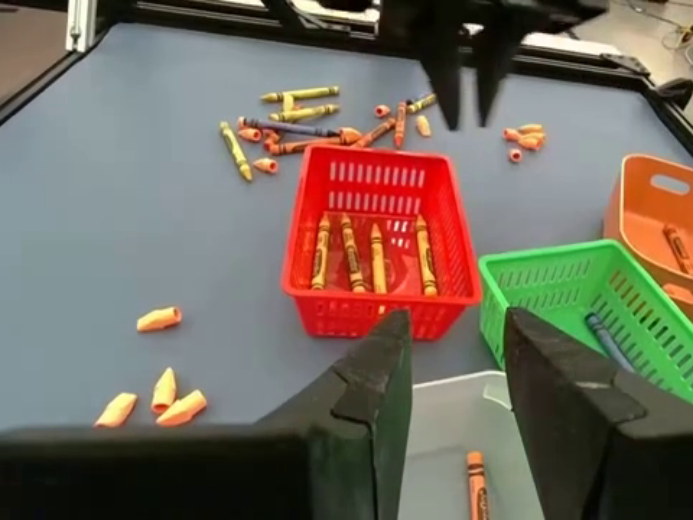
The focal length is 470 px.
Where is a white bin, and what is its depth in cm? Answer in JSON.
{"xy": [464, 421], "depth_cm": 24.3}
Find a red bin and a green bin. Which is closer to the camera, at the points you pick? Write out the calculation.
Red bin: at (387, 187), depth ≈ 37.8 cm
Green bin: at (566, 280), depth ≈ 32.6 cm
Compare the depths: 32.6 < 37.8
Closer to the camera: green bin
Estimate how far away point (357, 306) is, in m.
0.265
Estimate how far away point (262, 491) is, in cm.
3.5
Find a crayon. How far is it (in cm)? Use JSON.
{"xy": [230, 139], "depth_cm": 43.6}
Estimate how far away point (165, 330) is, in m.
0.288
